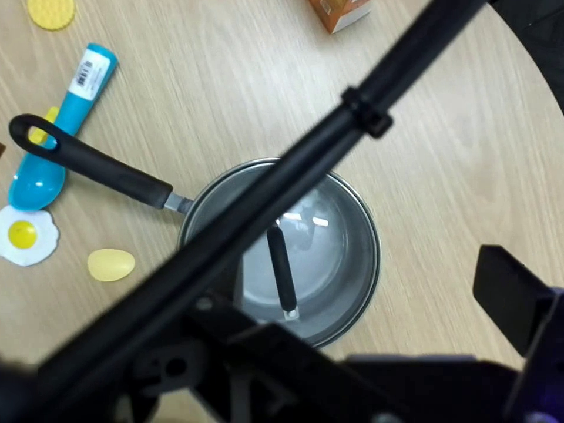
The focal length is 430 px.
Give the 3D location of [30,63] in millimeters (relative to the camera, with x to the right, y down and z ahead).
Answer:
(-256, -151, 437)

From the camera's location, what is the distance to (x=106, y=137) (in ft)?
1.471

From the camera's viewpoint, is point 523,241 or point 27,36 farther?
point 523,241

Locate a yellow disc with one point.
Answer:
[51, 12]

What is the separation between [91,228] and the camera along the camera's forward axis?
0.457 m

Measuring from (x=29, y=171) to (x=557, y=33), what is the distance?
1.385 meters

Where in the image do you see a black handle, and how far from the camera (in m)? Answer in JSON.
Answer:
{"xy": [281, 267], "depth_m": 0.325}

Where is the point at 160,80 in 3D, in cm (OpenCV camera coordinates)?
(-12.6, -13.6, 44.6)

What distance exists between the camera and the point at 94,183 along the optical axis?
17.81 inches

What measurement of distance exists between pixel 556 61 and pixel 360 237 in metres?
1.172

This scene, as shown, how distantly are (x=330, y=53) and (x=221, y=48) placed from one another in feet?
0.373

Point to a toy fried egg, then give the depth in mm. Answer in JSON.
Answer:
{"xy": [42, 244], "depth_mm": 450}

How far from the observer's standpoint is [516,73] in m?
0.460

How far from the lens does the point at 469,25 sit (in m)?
0.454

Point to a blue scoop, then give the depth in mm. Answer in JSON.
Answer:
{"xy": [74, 111], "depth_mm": 417}

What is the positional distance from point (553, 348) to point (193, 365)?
0.280 ft

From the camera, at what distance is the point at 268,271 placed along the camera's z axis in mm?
466

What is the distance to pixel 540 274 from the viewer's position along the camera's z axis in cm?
48.2

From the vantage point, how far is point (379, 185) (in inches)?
18.35

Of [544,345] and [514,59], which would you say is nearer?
[544,345]
